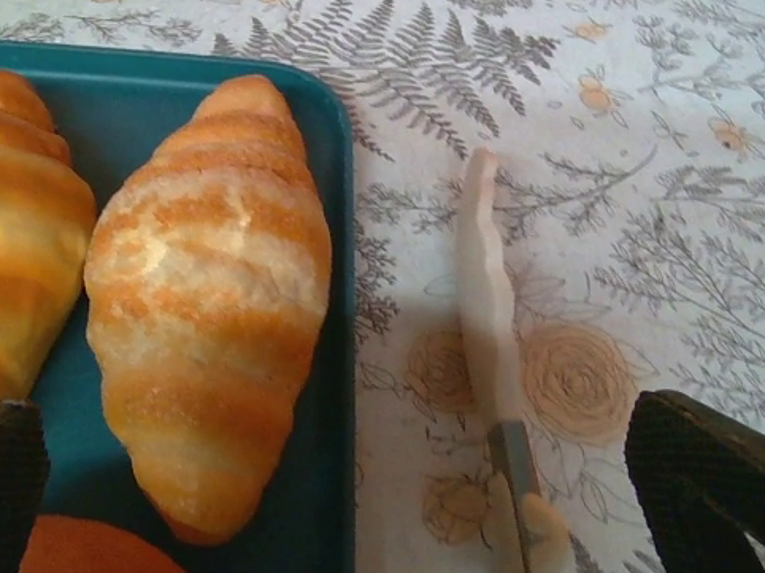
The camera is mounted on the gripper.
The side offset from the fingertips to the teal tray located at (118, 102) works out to 8.3cm to the left.
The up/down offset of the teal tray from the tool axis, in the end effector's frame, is 0.5cm up.
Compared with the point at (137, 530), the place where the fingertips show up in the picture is higher.
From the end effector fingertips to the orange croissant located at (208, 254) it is 7.0cm.
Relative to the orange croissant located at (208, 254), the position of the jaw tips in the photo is lower.
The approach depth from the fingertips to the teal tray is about 16.2cm.
